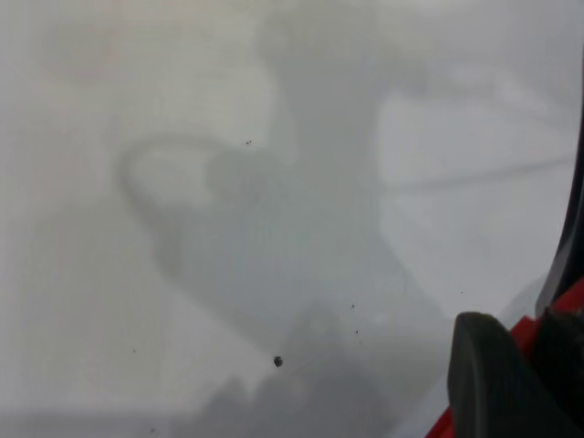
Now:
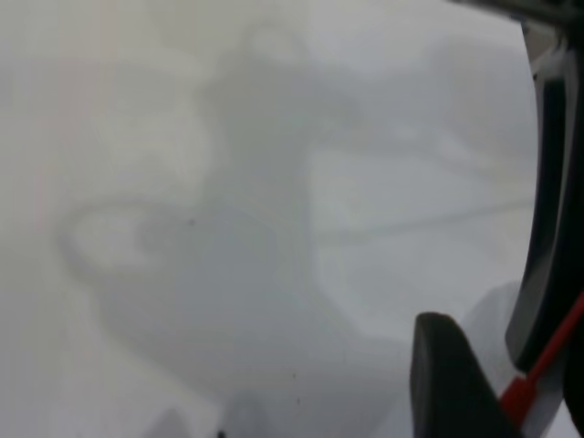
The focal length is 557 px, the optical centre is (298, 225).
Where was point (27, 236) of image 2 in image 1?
[86, 154]
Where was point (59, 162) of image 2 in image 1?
[117, 82]
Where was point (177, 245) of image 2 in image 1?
[235, 170]
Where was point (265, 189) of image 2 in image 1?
[326, 117]
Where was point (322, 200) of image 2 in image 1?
[386, 131]
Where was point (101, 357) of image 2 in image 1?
[160, 277]
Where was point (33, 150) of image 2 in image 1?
[90, 68]
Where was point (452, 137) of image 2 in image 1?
[528, 69]
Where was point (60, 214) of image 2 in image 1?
[118, 134]
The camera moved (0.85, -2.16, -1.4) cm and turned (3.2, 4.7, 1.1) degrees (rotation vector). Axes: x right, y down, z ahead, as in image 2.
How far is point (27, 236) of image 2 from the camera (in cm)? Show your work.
Same point in image 1: (86, 154)
Lens distortion: small
Without the rotation = (86, 154) rotated by (-3.2, -4.7, -1.1) degrees = (32, 188)
Shift in y = 188 - 236 = -48 px
Pixels from centre = 188 - 225 = -37 px
Depth = (focal length × move down - pixels from centre × move ahead) / shift = (557 × (-2.16) - (-37) × (-1.4)) / (-48) = (-1203.12 - 51.8) / (-48) = -1254.92 / (-48) = 26.1 cm
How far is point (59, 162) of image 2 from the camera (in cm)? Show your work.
Same point in image 1: (117, 82)
Lens distortion: small
Without the rotation = (117, 82) rotated by (-3.2, -4.7, -1.1) degrees = (65, 115)
Shift in y = 115 - 162 = -47 px
Pixels from centre = 115 - 225 = -110 px
Depth = (focal length × move down - pixels from centre × move ahead) / shift = (557 × (-2.16) - (-110) × (-1.4)) / (-47) = (-1203.12 - 154) / (-47) = -1357.12 / (-47) = 28.9 cm
